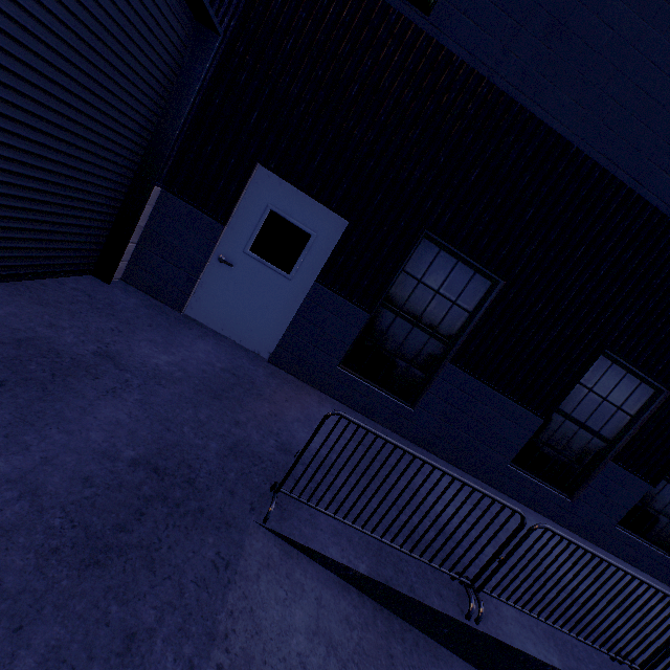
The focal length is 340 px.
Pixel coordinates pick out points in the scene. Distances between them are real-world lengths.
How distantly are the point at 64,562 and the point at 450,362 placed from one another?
16.1 feet

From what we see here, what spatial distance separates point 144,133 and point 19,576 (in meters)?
4.50

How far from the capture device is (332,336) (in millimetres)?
5277

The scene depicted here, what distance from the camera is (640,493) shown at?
6.03m

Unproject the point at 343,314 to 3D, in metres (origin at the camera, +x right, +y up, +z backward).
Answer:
(0.14, 0.32, -5.20)

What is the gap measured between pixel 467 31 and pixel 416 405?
208 inches

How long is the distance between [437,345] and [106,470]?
463cm

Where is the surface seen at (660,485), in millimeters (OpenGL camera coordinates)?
(5985, -2766, -6168)

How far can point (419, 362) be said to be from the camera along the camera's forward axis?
5.55 m

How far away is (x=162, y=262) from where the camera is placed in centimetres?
498

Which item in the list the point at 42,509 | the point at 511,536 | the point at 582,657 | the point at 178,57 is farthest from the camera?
the point at 178,57

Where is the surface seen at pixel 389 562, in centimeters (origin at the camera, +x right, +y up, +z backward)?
(48, -198, -291)

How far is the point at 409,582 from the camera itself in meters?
2.83

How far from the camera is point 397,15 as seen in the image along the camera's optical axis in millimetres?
4301

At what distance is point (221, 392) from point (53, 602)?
2.39 metres

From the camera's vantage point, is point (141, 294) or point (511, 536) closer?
point (511, 536)

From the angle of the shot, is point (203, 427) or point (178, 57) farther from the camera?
point (178, 57)

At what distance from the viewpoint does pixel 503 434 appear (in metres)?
5.72

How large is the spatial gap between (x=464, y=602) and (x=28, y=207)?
545 cm

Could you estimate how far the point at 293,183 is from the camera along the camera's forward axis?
470 cm

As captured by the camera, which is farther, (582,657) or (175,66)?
(175,66)

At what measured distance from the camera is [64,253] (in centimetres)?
396

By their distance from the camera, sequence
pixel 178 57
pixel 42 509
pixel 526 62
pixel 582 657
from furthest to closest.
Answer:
1. pixel 526 62
2. pixel 178 57
3. pixel 582 657
4. pixel 42 509
